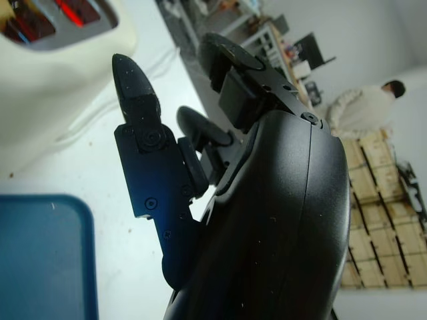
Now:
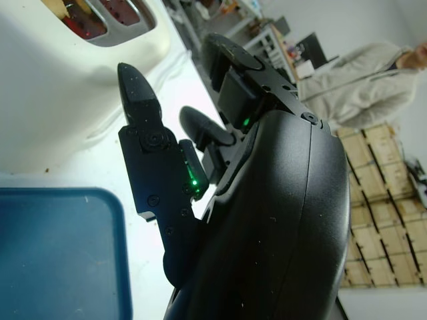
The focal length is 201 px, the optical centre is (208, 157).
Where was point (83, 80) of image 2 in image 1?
[15, 88]
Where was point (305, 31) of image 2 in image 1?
[303, 31]
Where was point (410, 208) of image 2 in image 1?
[400, 211]
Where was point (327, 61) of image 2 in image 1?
[324, 61]
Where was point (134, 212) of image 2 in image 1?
[107, 218]
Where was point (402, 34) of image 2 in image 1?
[399, 38]
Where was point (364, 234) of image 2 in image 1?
[355, 235]
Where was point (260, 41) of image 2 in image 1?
[258, 39]
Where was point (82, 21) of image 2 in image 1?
[34, 20]
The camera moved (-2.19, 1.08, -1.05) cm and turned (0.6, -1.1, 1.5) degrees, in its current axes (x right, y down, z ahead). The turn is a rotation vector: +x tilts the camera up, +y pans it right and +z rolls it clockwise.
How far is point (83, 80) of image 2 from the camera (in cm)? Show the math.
Match in image 1: (15, 88)
Lens distortion: too large to triangulate
Depth by eye ≈ 9.8 cm
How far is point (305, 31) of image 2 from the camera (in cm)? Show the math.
Match in image 1: (303, 31)
Lens distortion: small
Corrected for the turn = (303, 31) rotated by (-0.6, 1.1, -1.5) degrees = (304, 30)
Shift in x = 304 - 305 = -1 px, too small to triangulate
Depth by eye ≈ 363.4 cm
